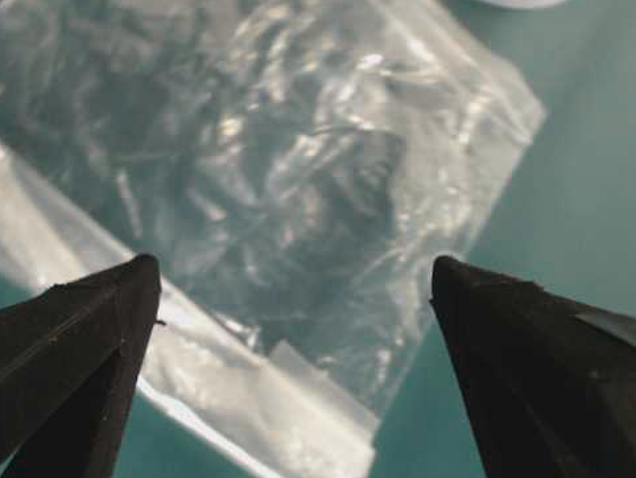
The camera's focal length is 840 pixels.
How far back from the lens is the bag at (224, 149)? About 11.7 in.
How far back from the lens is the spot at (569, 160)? About 15.3 in.
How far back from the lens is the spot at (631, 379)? About 3.3 in.
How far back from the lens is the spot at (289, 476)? About 11.2 in.
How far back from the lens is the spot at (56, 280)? About 10.2 in.
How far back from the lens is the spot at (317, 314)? About 11.9 in.
